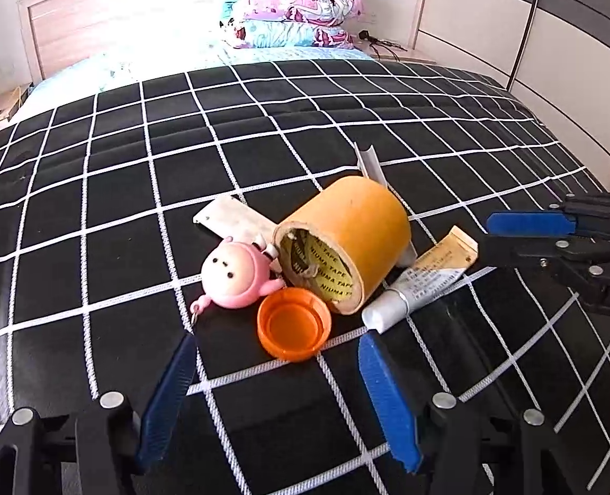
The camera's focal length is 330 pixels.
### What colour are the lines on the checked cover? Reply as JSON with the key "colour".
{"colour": "white"}

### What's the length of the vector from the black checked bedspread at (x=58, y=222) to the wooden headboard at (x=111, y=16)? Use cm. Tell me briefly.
169.6 cm

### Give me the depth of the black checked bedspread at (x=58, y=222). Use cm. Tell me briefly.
It's about 15.5 cm away.

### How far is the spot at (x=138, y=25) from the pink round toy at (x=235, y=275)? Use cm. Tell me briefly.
That's roughly 177.8 cm.

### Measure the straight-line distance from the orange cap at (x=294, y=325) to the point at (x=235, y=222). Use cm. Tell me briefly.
Best guess: 6.4 cm.

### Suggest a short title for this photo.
Small items on a bed

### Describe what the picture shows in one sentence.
A roll of tape, a pink toy, an orange cap, a tube and a few other small items lie together on a black and white checked cover, with gripper fingers at the edges of the view.

